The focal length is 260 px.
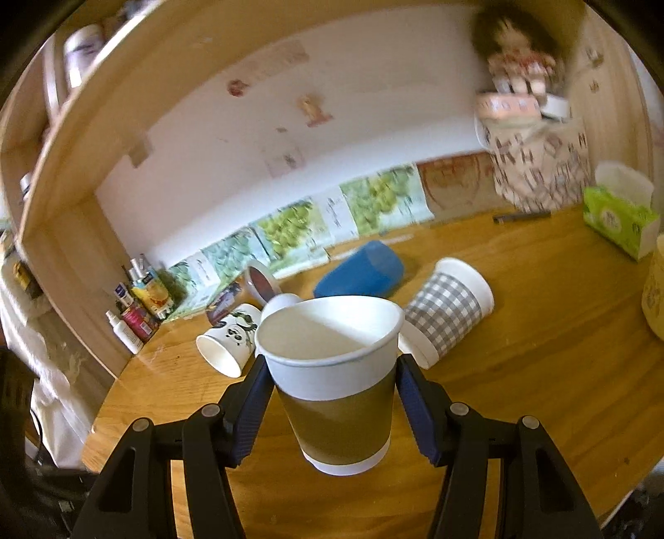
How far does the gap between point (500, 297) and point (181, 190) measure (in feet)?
2.080

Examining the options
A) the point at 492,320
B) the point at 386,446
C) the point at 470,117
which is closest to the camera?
the point at 386,446

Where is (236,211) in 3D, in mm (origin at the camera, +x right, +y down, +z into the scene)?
(-217, -179, 509)

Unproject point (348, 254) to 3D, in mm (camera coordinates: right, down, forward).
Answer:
(22, -70, 457)

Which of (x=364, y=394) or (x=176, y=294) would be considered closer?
(x=364, y=394)

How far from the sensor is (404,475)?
0.500ft

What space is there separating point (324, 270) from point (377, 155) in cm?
24.3

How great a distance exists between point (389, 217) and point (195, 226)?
44.7 centimetres

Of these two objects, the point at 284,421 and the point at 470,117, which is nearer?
the point at 284,421

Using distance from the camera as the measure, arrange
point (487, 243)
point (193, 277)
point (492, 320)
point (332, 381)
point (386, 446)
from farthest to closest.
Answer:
point (193, 277), point (487, 243), point (492, 320), point (386, 446), point (332, 381)

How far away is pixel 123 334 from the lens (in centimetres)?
47.9

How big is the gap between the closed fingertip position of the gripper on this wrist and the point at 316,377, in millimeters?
45

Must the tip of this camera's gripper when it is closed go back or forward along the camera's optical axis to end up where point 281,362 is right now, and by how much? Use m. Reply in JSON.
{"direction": "back", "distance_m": 0.042}

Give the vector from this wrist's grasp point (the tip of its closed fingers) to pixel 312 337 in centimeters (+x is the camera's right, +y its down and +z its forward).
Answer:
(-1.4, -1.3, 0.5)

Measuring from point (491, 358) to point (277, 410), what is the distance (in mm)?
219

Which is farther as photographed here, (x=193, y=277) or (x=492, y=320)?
(x=193, y=277)

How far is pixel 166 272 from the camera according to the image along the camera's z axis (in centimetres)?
60.9

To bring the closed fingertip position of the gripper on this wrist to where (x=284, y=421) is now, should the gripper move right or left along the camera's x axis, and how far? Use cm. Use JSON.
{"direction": "left", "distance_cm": 5.3}

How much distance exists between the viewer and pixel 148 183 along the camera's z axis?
18.05 inches

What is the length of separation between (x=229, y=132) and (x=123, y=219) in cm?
41.2

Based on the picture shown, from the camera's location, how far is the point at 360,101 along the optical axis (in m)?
0.369

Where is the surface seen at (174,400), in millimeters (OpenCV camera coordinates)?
(-250, 166, 314)

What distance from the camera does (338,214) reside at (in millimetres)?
510

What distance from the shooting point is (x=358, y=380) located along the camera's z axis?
0.087 meters

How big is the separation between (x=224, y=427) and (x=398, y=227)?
46.4 cm

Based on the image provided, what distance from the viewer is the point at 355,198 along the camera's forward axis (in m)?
0.486

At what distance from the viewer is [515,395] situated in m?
0.161
